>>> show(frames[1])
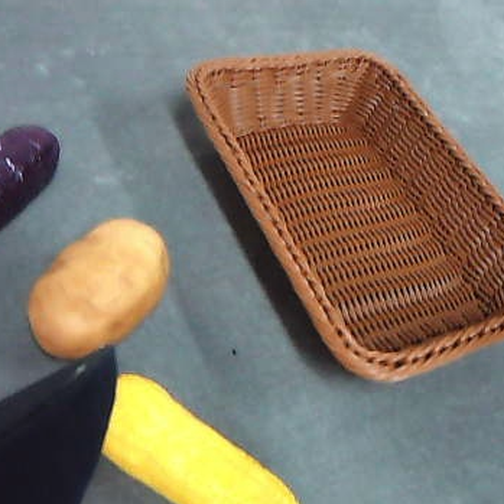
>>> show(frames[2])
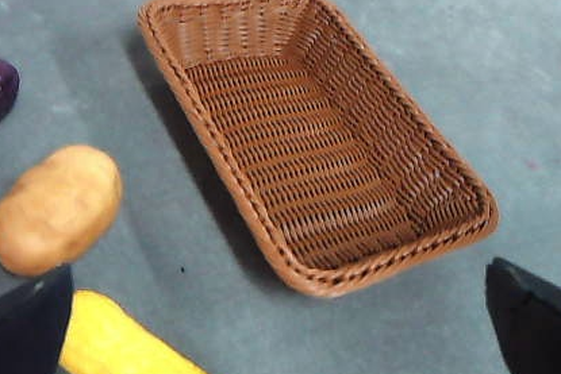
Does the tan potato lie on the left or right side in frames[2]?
Left

